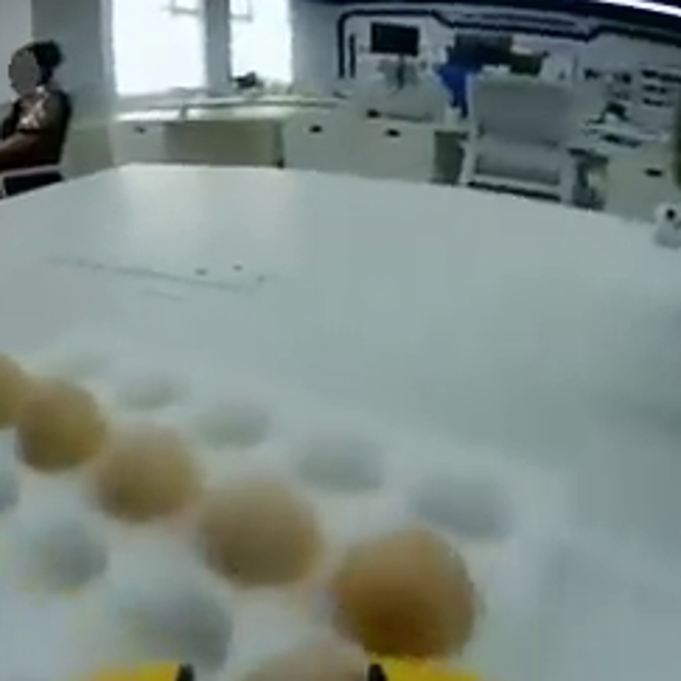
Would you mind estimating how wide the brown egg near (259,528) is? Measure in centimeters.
4.0cm
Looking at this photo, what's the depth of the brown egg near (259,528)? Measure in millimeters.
182mm
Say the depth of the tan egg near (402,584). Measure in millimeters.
154mm
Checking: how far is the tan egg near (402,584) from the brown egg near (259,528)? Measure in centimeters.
5.0cm
